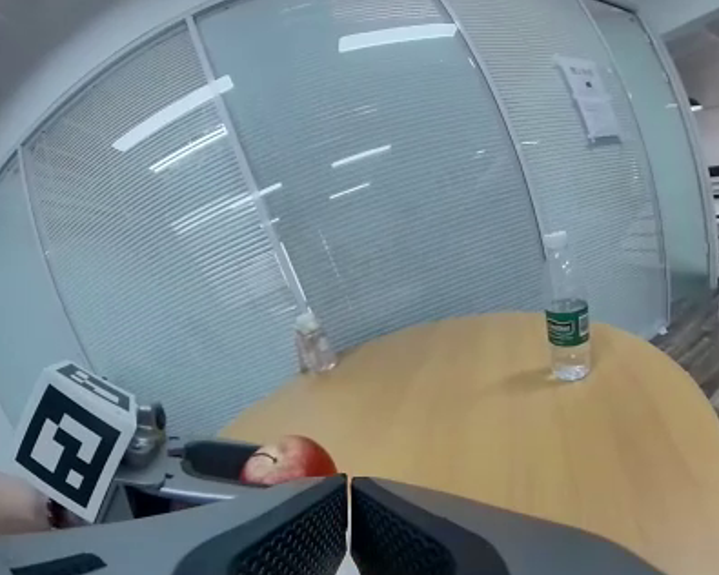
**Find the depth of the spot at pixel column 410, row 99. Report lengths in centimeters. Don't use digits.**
One hundred one centimetres.

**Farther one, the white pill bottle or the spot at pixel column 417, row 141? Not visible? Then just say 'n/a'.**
n/a

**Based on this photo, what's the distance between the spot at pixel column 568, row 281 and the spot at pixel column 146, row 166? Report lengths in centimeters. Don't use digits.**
One hundred thirty-five centimetres.

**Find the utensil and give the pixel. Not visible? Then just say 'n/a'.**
n/a

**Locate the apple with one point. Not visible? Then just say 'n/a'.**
column 293, row 459

